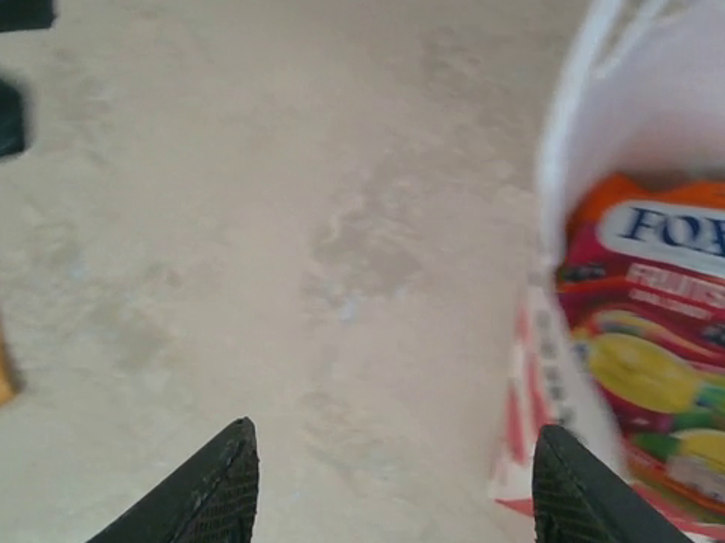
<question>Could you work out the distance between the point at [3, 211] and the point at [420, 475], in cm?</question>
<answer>Looks like 40.5cm.</answer>
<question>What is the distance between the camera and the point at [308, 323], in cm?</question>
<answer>Maybe 44.9cm.</answer>
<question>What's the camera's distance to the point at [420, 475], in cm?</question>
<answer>Its depth is about 40.3cm.</answer>
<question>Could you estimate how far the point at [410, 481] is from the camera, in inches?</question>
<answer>About 15.8in from the camera.</answer>
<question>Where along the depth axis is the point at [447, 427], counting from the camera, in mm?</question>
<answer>412mm.</answer>
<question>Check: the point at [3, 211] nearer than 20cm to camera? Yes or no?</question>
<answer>No.</answer>
